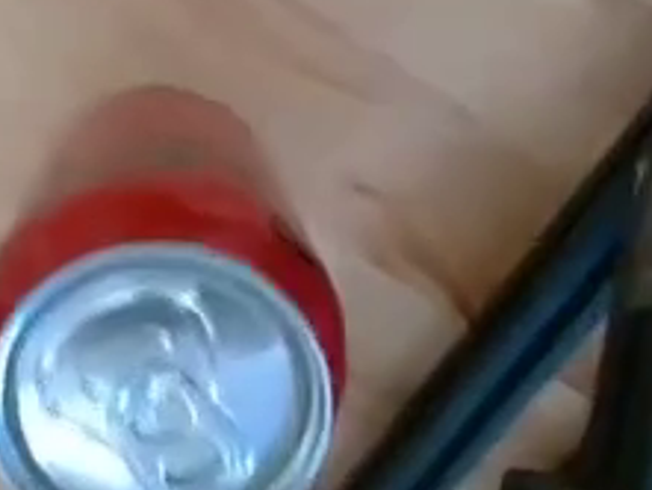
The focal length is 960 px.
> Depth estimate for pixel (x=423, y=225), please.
282 millimetres
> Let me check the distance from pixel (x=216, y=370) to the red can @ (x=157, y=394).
11 millimetres
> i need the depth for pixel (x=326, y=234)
278 millimetres
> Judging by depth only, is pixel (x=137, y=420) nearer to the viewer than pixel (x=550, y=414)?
yep
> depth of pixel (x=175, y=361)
155 millimetres
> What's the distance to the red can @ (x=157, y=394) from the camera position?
156 millimetres
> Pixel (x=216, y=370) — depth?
157 millimetres
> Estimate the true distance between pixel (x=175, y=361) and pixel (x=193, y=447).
16 millimetres
